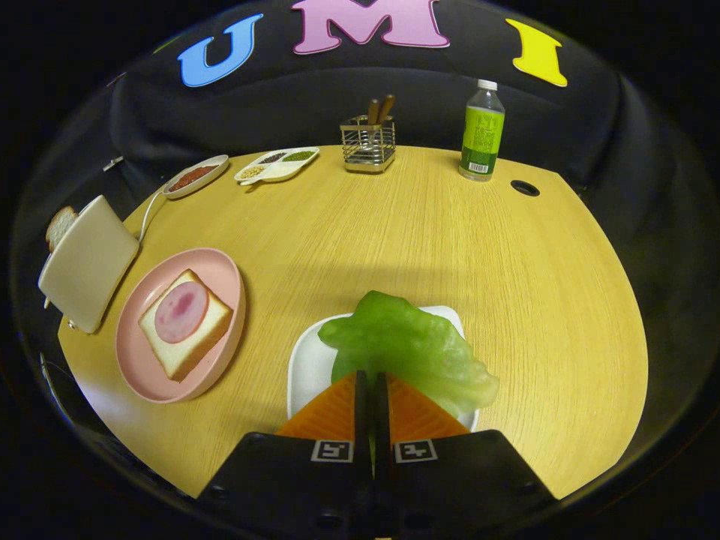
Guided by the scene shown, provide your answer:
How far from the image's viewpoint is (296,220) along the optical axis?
1.097 feet

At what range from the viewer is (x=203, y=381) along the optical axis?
0.151 metres

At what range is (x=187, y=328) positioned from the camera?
0.191 metres

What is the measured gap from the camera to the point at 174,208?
1.498 ft

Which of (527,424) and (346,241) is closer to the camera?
(527,424)

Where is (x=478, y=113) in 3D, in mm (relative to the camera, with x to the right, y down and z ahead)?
(176, -281, 271)

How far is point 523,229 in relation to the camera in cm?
28.0

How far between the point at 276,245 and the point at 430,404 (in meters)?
0.272

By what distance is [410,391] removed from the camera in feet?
0.377

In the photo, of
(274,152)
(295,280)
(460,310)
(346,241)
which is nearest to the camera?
(460,310)

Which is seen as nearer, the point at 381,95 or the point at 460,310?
the point at 460,310

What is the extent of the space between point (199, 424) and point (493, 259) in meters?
0.372

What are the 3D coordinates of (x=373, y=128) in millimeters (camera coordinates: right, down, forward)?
(17, -259, 331)

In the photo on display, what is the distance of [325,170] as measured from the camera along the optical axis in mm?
447

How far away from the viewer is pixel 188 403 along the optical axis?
0.163m

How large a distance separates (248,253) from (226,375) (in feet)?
0.581

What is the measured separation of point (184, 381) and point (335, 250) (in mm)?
236

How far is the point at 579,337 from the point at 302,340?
27.4cm

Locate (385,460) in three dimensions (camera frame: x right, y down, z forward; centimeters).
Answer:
(0.7, 7.5, 6.0)

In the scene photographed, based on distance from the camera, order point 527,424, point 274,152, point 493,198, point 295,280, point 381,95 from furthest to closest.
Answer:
point 274,152 → point 381,95 → point 493,198 → point 295,280 → point 527,424

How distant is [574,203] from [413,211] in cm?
34.4

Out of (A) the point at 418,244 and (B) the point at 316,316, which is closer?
(B) the point at 316,316

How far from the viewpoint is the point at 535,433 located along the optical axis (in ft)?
0.382
